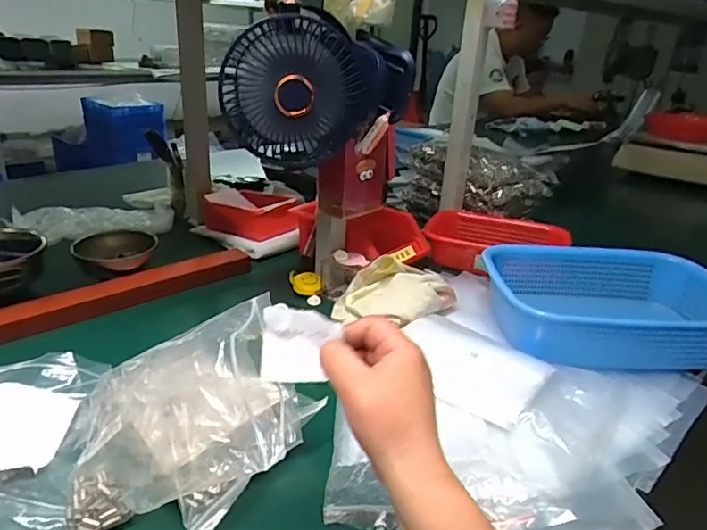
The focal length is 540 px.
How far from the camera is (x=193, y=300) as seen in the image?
2.566 feet

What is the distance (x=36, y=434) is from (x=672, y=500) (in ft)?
4.135

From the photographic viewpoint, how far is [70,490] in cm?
41.3

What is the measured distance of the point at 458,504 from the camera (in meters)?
0.318

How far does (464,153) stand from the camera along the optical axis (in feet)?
3.019

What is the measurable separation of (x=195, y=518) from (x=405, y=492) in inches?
6.69

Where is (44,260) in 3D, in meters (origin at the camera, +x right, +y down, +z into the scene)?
(-0.408, -0.005, 0.715)

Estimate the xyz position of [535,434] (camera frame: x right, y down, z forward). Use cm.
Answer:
(15.8, 14.7, 47.2)

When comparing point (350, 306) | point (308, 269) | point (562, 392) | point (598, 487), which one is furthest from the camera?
point (308, 269)

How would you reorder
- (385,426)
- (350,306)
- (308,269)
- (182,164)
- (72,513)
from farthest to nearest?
(182,164) > (308,269) > (350,306) > (72,513) > (385,426)

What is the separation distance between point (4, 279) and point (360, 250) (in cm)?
45.5

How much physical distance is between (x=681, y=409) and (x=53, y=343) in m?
0.745

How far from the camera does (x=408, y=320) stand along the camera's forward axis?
654 mm

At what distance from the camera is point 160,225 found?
0.914m

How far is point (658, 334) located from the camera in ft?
1.836

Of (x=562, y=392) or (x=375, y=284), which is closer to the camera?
(x=562, y=392)

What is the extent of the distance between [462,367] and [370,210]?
0.250m

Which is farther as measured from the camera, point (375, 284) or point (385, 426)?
point (375, 284)

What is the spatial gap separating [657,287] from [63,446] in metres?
0.727

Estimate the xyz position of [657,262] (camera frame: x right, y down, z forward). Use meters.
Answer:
(0.403, -0.003, 0.720)

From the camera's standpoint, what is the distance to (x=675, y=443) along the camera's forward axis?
1.643ft

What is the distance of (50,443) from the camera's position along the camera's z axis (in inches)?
18.36

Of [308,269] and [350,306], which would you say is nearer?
[350,306]
